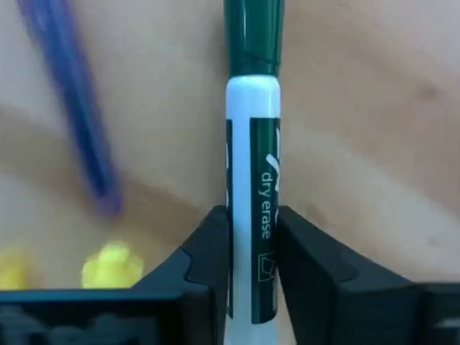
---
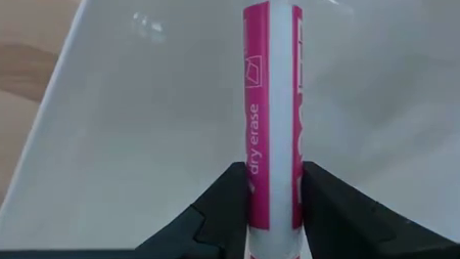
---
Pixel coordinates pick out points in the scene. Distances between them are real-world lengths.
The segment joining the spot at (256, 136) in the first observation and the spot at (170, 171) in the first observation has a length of 35 mm.
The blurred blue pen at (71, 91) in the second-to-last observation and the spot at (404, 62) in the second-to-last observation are 113 mm apart.
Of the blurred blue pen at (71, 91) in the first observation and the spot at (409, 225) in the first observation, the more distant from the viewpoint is the spot at (409, 225) in the first observation.
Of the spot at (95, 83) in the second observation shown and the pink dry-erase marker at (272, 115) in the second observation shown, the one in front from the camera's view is the pink dry-erase marker at (272, 115) in the second observation shown.
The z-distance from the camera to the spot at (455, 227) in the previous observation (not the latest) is 122 mm.
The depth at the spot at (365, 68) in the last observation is 154 mm.
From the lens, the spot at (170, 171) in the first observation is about 109 mm away.
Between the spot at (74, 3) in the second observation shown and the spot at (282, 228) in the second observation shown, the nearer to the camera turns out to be the spot at (282, 228) in the second observation shown.
